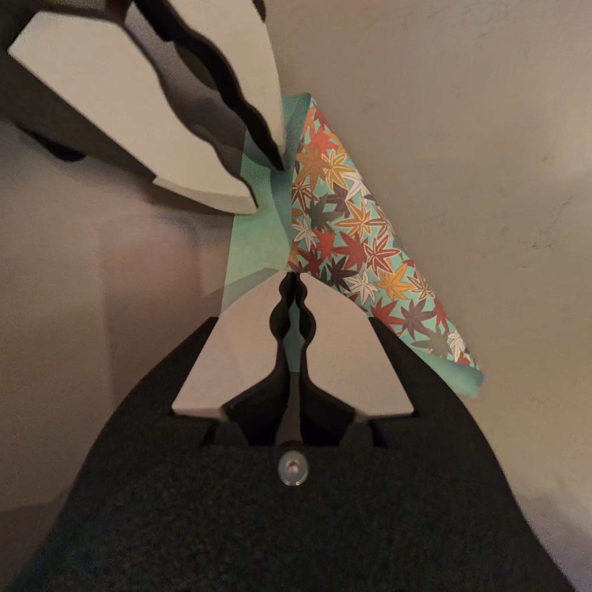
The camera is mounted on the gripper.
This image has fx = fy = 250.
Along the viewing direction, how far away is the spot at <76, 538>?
0.043 meters

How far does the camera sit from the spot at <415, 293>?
0.116 meters

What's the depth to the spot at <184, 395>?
0.066 meters

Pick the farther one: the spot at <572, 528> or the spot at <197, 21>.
The spot at <572, 528>

